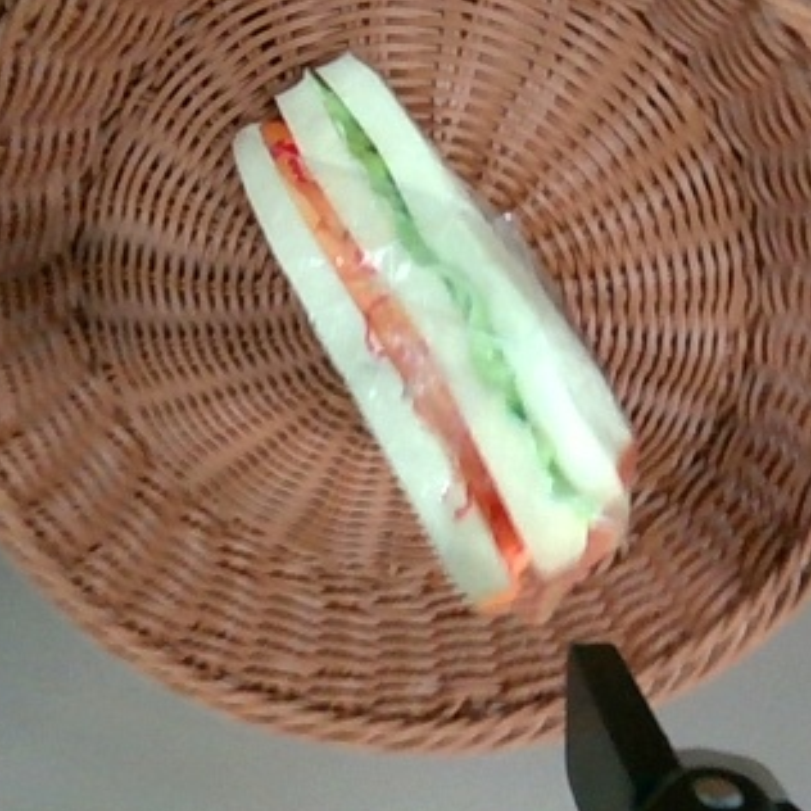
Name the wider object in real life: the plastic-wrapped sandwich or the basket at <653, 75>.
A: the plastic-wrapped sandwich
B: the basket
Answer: B
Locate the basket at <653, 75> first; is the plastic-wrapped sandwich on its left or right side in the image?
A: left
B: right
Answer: A
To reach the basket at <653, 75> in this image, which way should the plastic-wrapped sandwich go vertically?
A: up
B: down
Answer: A
